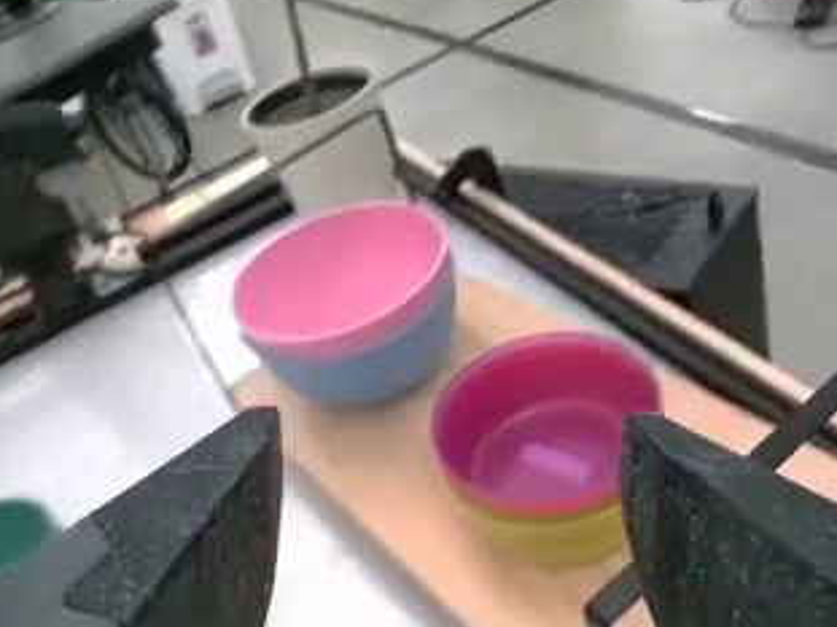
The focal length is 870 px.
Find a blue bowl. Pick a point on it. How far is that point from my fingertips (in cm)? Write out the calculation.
Where the fingertips would meet: at (458, 445), depth: about 10.9 cm
Blue bowl: at (367, 378), depth: about 54.3 cm
Forward = object depth - fingertip depth = 54.3 - 10.9 = 43.4 cm
Right of the fingertips: about -1.4 cm
Down from the fingertips: about 3.2 cm
Total distance = sqrt(forward^2 + right^2 + down^2) = sqrt(43.4^2 + (-1.4)^2 + 3.2^2) = 43.5 cm
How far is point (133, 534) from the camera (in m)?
0.072
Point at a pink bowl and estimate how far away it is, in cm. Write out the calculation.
Position in the image: (343, 281)
Edge pixels: (238, 317), (448, 247)
Apparent size = sqrt((448 - 238)^2 + (317 - 247)^2) = 221 px
True size: about 14.4 cm
Distance = focal length * true size / apparent size = 870 * 14.4 / 221 = 56.7 cm
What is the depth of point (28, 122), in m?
0.429
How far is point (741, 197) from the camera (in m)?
1.207
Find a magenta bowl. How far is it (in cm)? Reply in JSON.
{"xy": [534, 410], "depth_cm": 50.2}
